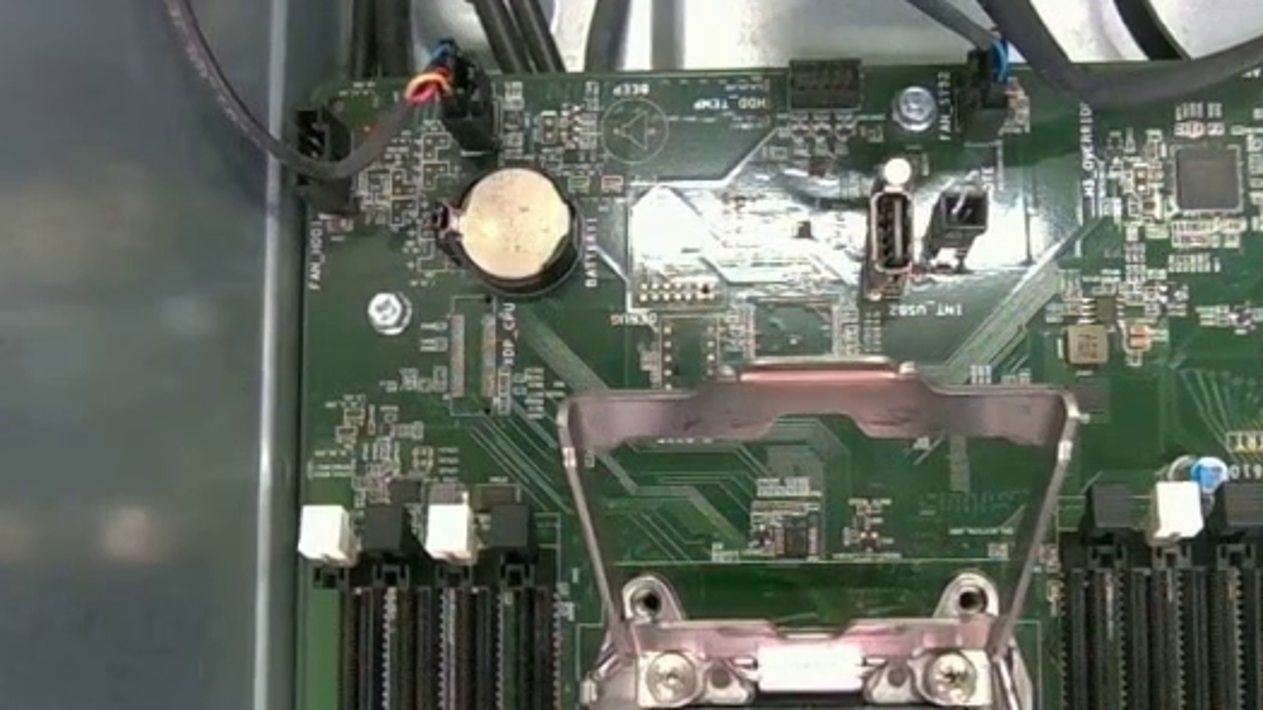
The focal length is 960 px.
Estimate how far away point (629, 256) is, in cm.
17.0
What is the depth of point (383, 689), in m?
0.164
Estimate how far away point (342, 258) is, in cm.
17.2
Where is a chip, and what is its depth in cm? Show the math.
Location: (1206, 167)
Opposite edges: (1175, 178), (1240, 178)
Size in the image = 1240 - 1175 = 65 px
Actual size ~ 1.2 cm
Depth = focal length * actual size / size in the image = 960 * 1.2 / 65 = 17.7 cm
